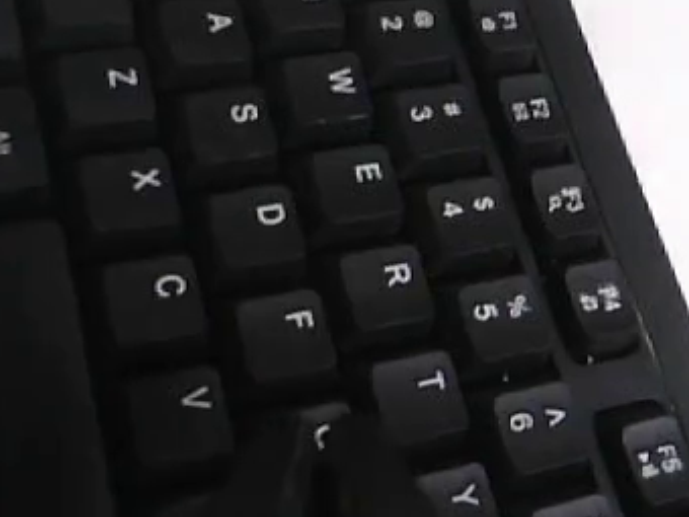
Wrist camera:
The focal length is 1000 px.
Q1. In this image, which is closer: the spot at pixel (574, 511) or the spot at pixel (613, 122)?
A. the spot at pixel (613, 122)
B. the spot at pixel (574, 511)
A1. B

Q2. What depth does the camera see the spot at pixel (473, 438) at?
A. 11.0 centimetres
B. 16.4 centimetres
A2. B

Q3. From the camera, how far is the spot at pixel (69, 335)?
A. 23.0 centimetres
B. 54.4 centimetres
C. 14.9 centimetres
D. 35.3 centimetres
A3. C

Q4. between the spot at pixel (1, 266) and the spot at pixel (507, 213) which is further from camera
A. the spot at pixel (507, 213)
B. the spot at pixel (1, 266)
A4. A

Q5. Estimate the distance between the camera and the spot at pixel (359, 262).
A. 16.6 centimetres
B. 31.3 centimetres
A5. A

Q6. Between the spot at pixel (507, 213) and the spot at pixel (613, 122), what's the distance?
A. 2.3 centimetres
B. 3.3 centimetres
C. 1.0 centimetres
D. 1.5 centimetres
A6. B

Q7. Distance between the spot at pixel (359, 262) and the spot at pixel (69, 335) please
A. 2.3 centimetres
B. 4.8 centimetres
A7. B

